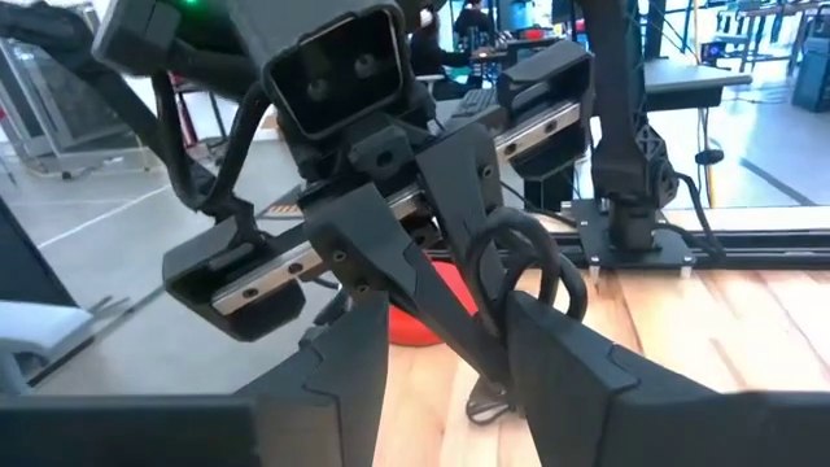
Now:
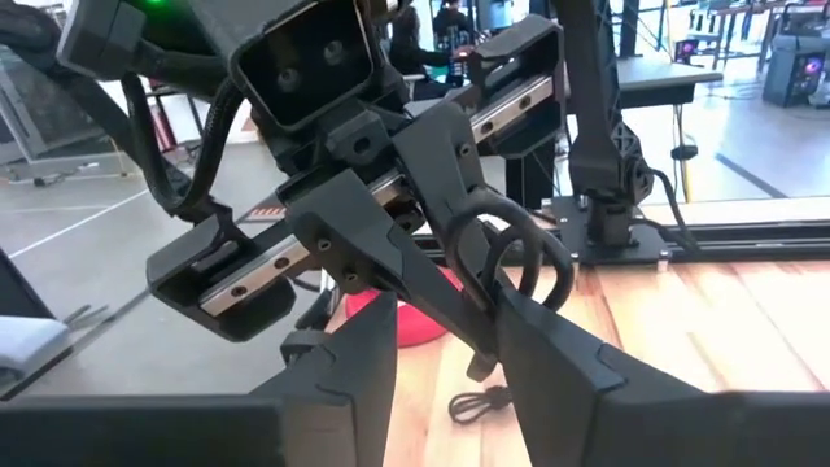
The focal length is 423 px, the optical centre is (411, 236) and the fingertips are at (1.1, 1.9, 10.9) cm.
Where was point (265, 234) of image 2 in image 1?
[281, 238]
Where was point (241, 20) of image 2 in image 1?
[277, 31]
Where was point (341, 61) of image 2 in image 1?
[371, 74]
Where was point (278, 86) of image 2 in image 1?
[307, 94]
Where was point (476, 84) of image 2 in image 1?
[503, 106]
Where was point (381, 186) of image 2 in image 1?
[400, 199]
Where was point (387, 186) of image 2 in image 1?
[406, 200]
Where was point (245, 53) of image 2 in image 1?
[278, 64]
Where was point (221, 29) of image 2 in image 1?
[256, 37]
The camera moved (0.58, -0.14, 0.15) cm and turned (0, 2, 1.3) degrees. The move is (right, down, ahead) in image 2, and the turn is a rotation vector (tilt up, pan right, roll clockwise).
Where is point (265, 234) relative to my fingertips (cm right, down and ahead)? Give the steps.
Match in image 1: (281, 238)
Lens distortion: small
With the camera's turn undone = (281, 238) rotated by (0, -2, -1.3) degrees = (265, 241)
Shift in y = 241 - 234 = 7 px, too small to triangulate
Depth ≈ 17.0 cm
Right of the camera = (x - centre x) * depth / focal length = (265 - 411) * 17.0 / 423 = -5.9 cm
Down from the camera = (y - centre y) * depth / focal length = (234 - 236) * 17.0 / 423 = -0.1 cm
Offset = (right, down, depth) - fingertips = (-5.9, -0.1, 17.0) - (1.1, 1.9, 10.9) = (-7.0, -2.0, 6.1) cm
Between the fingers? no
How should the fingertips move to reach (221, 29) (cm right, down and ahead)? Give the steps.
Match in image 1: (256, 37)
Lens distortion: small, but the parallax is too slight for a reliable depth
Depth ≈ 13.2 cm
Right of the camera ≈ -6.0 cm
Down from the camera ≈ -6.6 cm
Offset = (right, down, depth) - fingertips = (-6.0, -6.6, 13.2) - (1.1, 1.9, 10.9) = (-7.1, -8.5, 2.3) cm
Between the fingers? no
